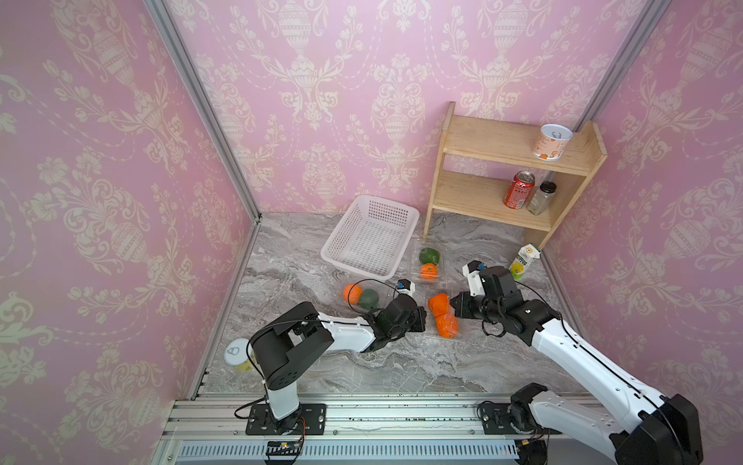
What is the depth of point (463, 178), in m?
1.054
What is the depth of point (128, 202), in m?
0.644
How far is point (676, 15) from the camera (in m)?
0.668
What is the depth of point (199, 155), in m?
0.897
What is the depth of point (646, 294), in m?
0.744
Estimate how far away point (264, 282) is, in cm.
102.5
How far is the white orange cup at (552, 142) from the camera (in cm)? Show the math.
Edge pixels: (542, 160), (561, 124)
Real span ≈ 10.6 cm
Apparent span = √((561 − 542)² + (160 − 124)²) = 41 px
Focal length ≈ 290 px
Distance = focal length × real span / apparent span = 290 × 10.6 / 41 = 75.0 cm
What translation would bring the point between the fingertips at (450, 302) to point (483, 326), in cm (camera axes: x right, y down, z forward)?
5.5, 3.4, -11.0
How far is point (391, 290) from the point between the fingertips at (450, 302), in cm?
17.2
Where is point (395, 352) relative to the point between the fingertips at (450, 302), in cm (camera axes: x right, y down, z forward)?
-15.3, 15.9, 5.1
